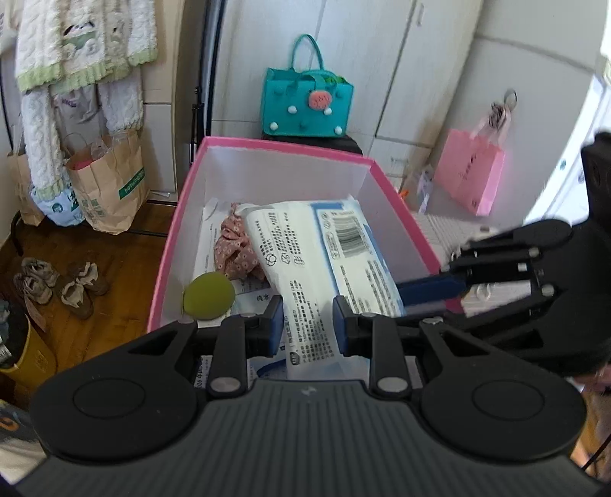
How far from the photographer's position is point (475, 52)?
949 millimetres

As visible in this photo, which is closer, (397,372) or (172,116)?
(397,372)

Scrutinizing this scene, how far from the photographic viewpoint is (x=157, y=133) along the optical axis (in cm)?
106.6

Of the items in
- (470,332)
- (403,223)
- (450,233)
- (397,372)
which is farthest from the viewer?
(450,233)

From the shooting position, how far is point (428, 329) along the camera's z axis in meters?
0.090

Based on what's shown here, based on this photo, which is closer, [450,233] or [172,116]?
[450,233]

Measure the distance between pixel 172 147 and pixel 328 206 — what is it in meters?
1.163

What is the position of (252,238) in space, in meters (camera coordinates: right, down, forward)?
(-0.034, 0.002, 0.176)

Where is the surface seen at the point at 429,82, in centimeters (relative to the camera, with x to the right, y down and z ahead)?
(53.1, -67.3, 104.4)

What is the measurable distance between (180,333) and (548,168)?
104.1 cm

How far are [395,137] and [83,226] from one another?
1563mm

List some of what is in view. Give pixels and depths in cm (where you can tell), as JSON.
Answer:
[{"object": "pink box", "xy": [290, 147], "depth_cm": 31.5}, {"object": "green ball", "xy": [209, 295], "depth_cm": 22.6}, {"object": "teal felt bag", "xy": [306, 103], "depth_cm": 85.5}, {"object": "yellow bin", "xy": [23, 356]}, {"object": "pink bag", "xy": [472, 172], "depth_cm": 95.4}]

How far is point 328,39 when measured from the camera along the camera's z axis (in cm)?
86.6

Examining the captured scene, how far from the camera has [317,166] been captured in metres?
0.333

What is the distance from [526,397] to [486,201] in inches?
42.39

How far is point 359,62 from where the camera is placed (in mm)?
949

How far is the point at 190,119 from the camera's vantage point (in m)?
1.192

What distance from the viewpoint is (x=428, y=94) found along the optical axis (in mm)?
1086
